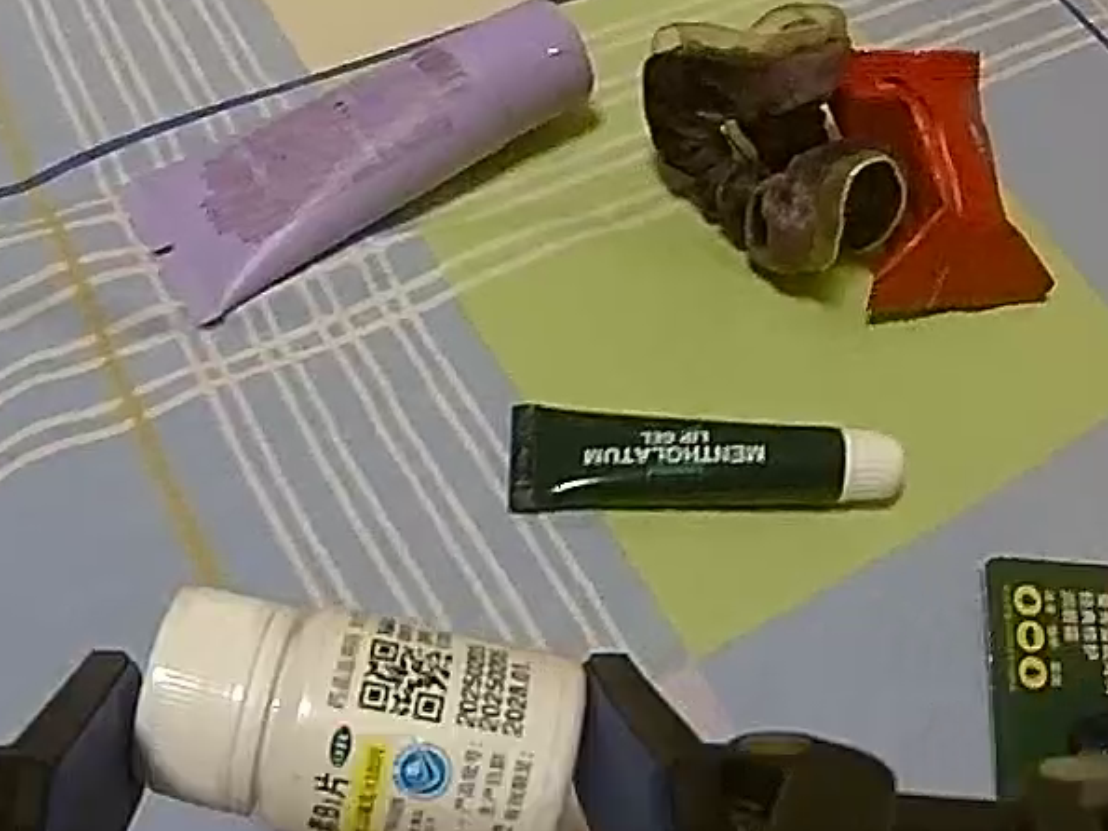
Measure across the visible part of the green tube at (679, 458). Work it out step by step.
Actual span ≈ 8.2 cm
Opposite edges: (511, 458), (904, 458)
Apparent span = 904 - 511 = 393 px
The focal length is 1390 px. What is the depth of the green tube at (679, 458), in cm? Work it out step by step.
Distance = focal length * actual span / apparent span = 1390 * 8.2 / 393 = 29.0 cm
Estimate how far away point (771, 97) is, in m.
0.288
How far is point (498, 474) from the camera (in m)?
0.283
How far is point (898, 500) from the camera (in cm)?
28.1
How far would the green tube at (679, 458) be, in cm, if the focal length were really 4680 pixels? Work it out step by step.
Distance = focal length * actual span / apparent span = 4680 * 8.2 / 393 = 97.6 cm
